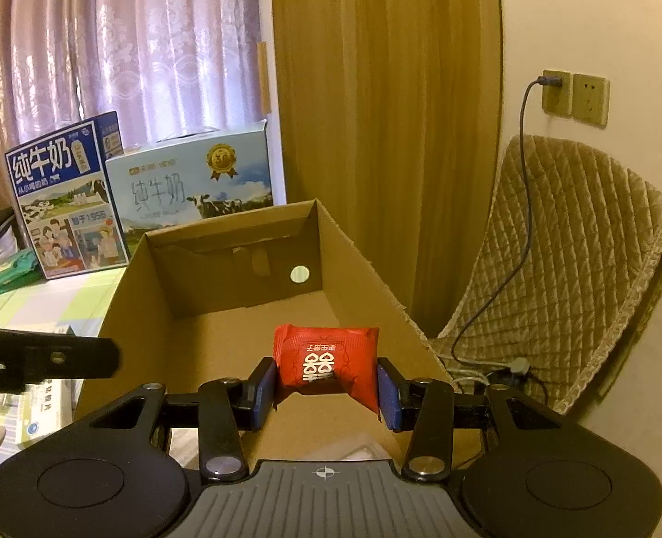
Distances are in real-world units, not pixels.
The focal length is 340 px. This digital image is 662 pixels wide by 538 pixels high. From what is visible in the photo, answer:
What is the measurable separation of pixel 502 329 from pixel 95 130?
0.857 m

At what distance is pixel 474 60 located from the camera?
615mm

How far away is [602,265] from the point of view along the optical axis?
414 mm

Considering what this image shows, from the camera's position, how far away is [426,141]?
2.282 feet

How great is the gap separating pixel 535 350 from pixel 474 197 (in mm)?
398

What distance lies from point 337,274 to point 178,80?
128.9 centimetres

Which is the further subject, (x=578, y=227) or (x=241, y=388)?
(x=578, y=227)

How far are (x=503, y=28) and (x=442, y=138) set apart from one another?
32.8 centimetres

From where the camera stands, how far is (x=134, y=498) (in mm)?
41

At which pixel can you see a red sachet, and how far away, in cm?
(326, 363), 13.0 cm

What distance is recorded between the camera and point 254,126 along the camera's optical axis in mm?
537

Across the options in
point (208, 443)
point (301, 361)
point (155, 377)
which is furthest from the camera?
point (155, 377)

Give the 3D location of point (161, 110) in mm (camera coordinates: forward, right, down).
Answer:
(1242, -714, -679)

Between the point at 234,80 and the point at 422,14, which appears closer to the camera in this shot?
the point at 422,14

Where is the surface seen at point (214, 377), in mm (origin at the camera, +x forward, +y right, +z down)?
(345, -125, 115)

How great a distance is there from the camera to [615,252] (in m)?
0.387

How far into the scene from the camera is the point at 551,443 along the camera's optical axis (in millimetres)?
55

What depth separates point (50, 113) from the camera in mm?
1061
